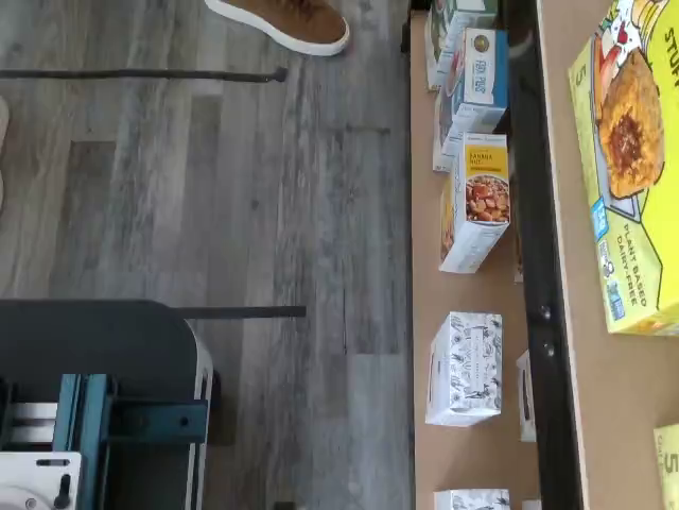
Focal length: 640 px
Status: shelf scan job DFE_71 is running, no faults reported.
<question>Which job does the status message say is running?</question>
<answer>DFE_71</answer>
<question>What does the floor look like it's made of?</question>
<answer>It seems to be made of grey wood or wood-look planks.</answer>
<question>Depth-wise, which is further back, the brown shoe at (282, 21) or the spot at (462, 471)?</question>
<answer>the brown shoe at (282, 21)</answer>
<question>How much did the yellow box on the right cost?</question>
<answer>Can't tell from the photo.</answer>
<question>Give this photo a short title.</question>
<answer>Food Boxes on a Shelf</answer>
